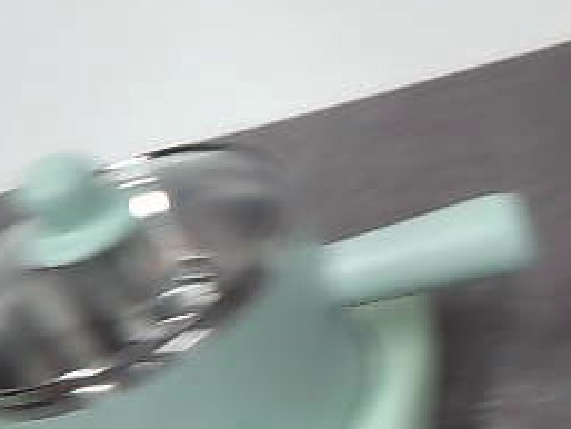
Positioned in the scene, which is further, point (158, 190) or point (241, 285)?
point (158, 190)

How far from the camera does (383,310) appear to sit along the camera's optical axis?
44.7 centimetres

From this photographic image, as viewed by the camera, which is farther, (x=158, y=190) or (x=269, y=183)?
(x=158, y=190)

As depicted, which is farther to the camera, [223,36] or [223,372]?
[223,36]

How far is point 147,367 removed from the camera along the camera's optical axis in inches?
13.35

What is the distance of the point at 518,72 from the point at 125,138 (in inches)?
13.54

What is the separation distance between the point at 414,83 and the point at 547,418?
15.67 inches

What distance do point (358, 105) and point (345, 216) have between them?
0.530 feet

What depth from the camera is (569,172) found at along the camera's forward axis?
0.586 meters

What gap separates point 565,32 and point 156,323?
475mm

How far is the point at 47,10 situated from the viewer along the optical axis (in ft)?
2.730

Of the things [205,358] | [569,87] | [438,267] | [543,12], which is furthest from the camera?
[543,12]

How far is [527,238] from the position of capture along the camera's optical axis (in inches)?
14.17

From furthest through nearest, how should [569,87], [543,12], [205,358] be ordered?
[543,12] > [569,87] > [205,358]

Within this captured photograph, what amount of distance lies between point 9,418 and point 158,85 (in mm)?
521

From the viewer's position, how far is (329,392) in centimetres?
38.4

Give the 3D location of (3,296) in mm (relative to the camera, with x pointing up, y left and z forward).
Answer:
(-35, 115, 428)

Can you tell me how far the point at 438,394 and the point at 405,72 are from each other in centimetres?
36.9

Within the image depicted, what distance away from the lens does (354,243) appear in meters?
0.387

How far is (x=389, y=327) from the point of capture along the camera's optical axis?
0.437 meters

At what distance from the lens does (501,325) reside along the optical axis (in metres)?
0.496

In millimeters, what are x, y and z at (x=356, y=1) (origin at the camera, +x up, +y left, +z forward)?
(159, -54, 764)

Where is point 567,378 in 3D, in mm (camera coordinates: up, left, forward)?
(-75, -129, 445)
